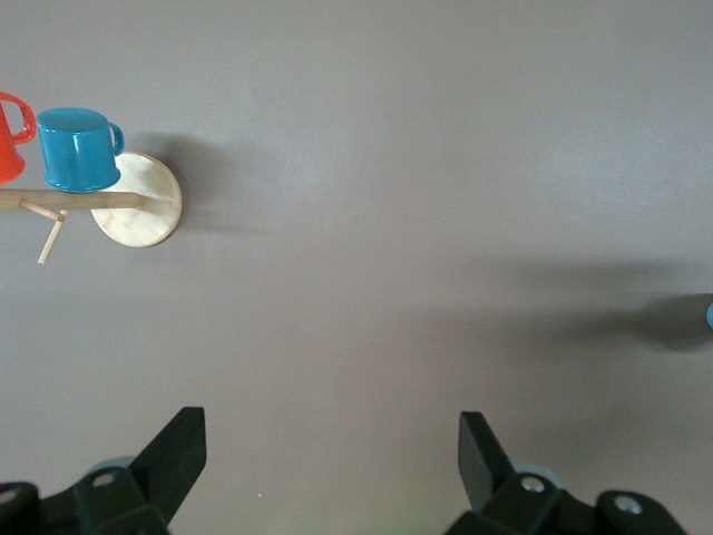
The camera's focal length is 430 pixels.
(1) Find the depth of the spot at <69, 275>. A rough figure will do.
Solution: Seen from the camera, the spot at <69, 275> lies at a depth of 0.63 metres.
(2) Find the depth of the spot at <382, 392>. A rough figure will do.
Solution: Seen from the camera, the spot at <382, 392> lies at a depth of 0.63 metres.
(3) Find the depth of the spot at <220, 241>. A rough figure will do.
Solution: Seen from the camera, the spot at <220, 241> lies at a depth of 0.61 metres.
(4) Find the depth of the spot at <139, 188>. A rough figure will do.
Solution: Seen from the camera, the spot at <139, 188> lies at a depth of 0.59 metres.
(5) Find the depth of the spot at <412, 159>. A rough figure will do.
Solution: Seen from the camera, the spot at <412, 159> lies at a depth of 0.58 metres.
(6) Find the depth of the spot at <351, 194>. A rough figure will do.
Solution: Seen from the camera, the spot at <351, 194> lies at a depth of 0.59 metres.
